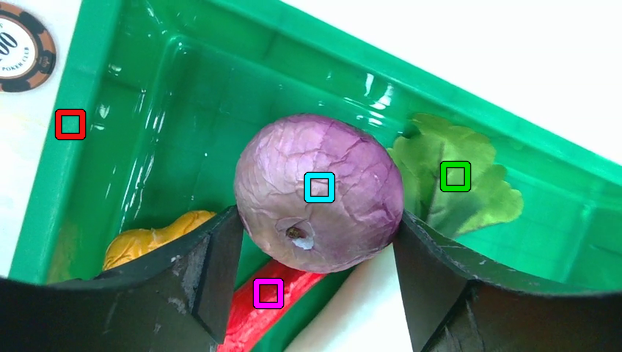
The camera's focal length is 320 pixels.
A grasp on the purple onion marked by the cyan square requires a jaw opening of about 6.9 cm.
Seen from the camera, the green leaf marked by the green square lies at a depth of 18.9 cm.
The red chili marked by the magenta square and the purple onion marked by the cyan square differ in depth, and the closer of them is the purple onion.
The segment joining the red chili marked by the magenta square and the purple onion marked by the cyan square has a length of 8.8 cm.
